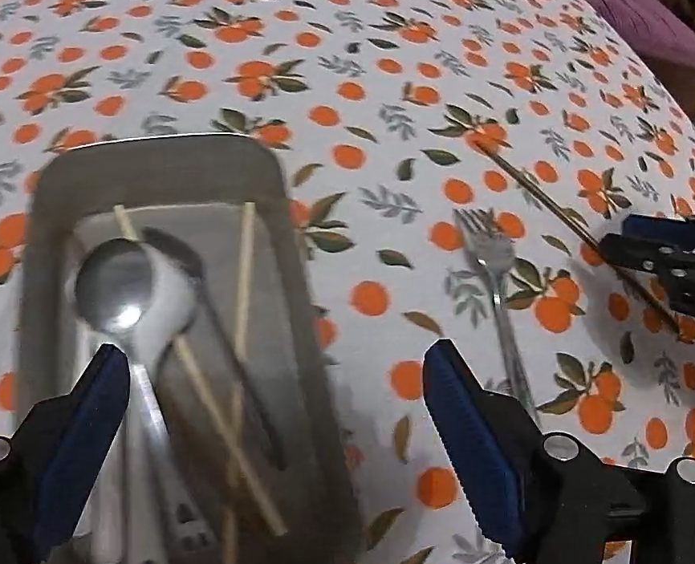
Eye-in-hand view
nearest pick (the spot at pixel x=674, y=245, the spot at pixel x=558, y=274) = spot at pixel x=674, y=245
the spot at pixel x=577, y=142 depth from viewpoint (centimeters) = 38.2
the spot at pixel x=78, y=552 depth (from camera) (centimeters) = 16.8
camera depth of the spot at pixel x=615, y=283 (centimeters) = 31.3
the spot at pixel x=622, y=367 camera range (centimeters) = 28.0
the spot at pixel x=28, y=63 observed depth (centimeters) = 30.4
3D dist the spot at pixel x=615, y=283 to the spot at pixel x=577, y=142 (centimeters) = 13.9
